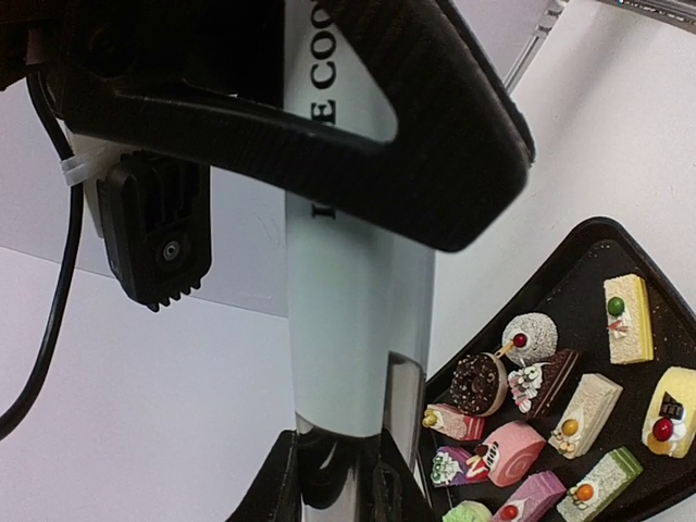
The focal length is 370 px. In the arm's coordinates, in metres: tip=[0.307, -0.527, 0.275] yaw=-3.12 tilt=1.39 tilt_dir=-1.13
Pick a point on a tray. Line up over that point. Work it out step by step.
Tray: at (598, 252)
Going straight down, the gripper lands at: (667, 418)
Error right in the picture: about -0.005 m
Error up in the picture: about 0.159 m
Picture right, in the arm's axes = (cos(yaw), sin(yaw)) = (cos(-3.12), sin(-3.12)) = (-1.000, -0.022)
Picture up, in the arm's axes = (-sin(yaw), cos(yaw)) = (0.022, -1.000)
Move = error right * picture right + error up * picture up = -0.005 * (-1.000, -0.022) + 0.159 * (0.022, -1.000) = (0.008, -0.159) m
New position = tip + move = (0.307, -0.527) + (0.008, -0.159) = (0.315, -0.686) m
Distance to move = sqrt(0.008^2 + (-0.159)^2) = 0.159 m
Lined up already (within 0.02 m)? 0.159 >= 0.02, so no
